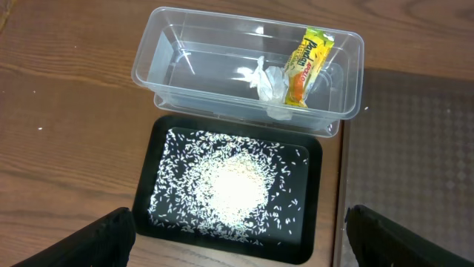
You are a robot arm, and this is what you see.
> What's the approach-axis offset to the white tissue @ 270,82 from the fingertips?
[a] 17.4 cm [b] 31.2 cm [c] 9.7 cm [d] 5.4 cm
[b] 31.2 cm
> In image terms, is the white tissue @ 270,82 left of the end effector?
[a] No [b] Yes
[a] No
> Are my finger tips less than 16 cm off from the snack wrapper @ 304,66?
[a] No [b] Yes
[a] No
